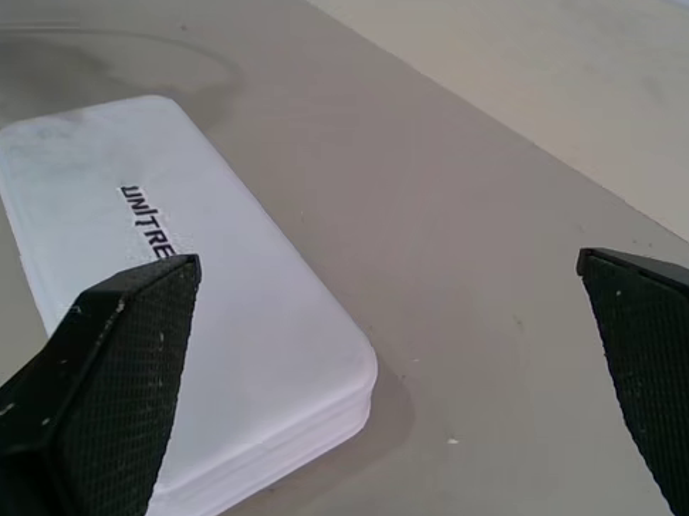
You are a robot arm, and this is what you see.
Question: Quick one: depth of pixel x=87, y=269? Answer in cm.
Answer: 19.9

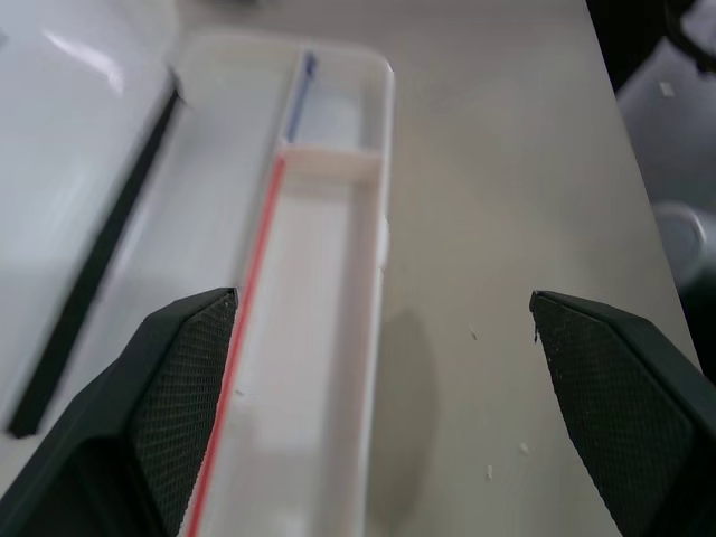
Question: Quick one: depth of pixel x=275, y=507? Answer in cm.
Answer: 11.3

